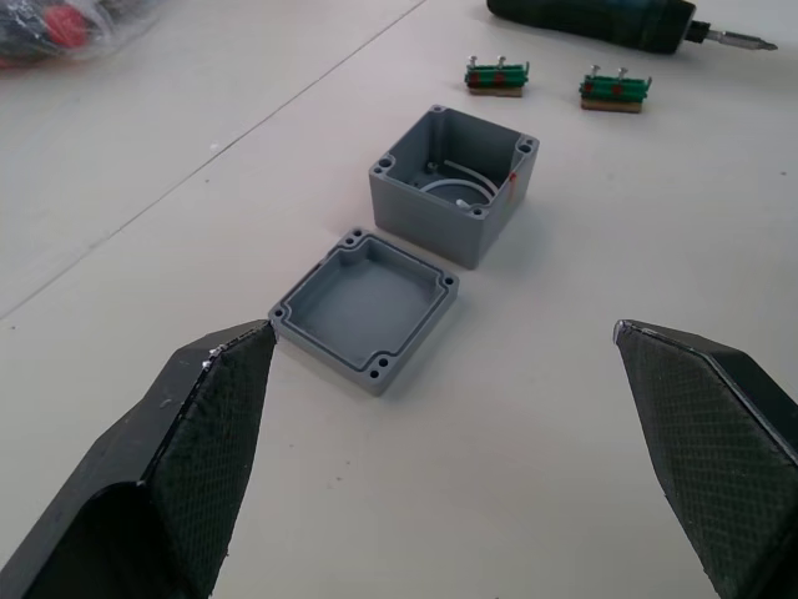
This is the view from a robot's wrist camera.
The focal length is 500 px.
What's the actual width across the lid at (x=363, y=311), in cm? 7.3 centimeters.
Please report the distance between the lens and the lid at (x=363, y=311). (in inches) 10.5 inches.
